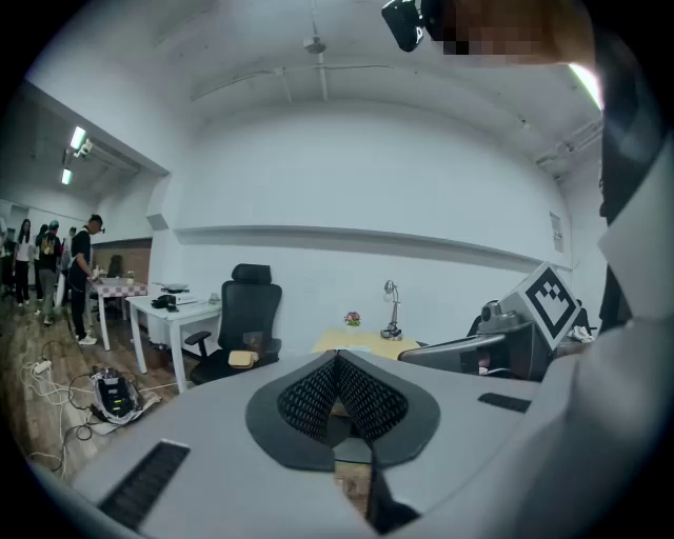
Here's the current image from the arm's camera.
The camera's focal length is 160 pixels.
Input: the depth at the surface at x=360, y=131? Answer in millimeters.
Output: Roughly 1259 mm.
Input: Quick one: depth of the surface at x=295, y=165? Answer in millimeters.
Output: Roughly 1288 mm.
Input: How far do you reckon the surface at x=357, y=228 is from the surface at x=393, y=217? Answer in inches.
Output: Roughly 12.2 in.
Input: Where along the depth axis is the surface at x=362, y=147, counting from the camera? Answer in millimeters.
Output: Roughly 1249 mm.
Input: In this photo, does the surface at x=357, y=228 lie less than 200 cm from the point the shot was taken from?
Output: Yes.
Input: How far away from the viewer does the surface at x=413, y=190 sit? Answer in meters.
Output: Roughly 1.202 m.
